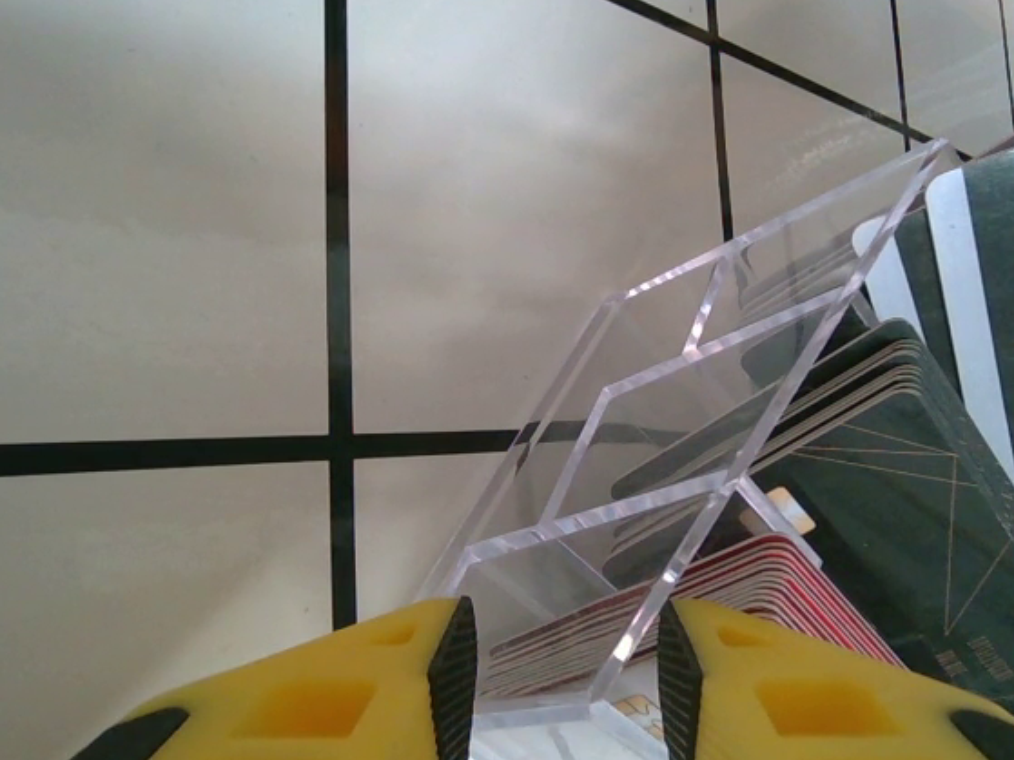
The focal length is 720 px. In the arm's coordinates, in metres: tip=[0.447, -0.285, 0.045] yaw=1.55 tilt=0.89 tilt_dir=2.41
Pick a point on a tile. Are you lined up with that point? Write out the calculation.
Tile: pixel (153, 142)
Spot straight below the gripper: (440, 603)
Error right in the picture ≈ -0.048 m
Error up in the picture ≈ 0.067 m
Picture right, in the arm's axes = (cos(yaw), sin(yaw)) = (cos(1.55), sin(1.55)) = (0.021, 1.000)
Picture up, in the arm's axes = (-sin(yaw), cos(yaw)) = (-1.000, 0.021)
Move = error right · picture right + error up · picture up = -0.048 · (0.021, 1.000) + 0.067 · (-1.000, 0.021) = (-0.068, -0.047) m
Goal = tip + move = (0.447, -0.285) + (-0.068, -0.047) = (0.379, -0.332) m
Distance to move = √((-0.068)² + (-0.047)²) = 0.083 m
Lined up (within 0.02 m)? 0.083 ≥ 0.02, so no
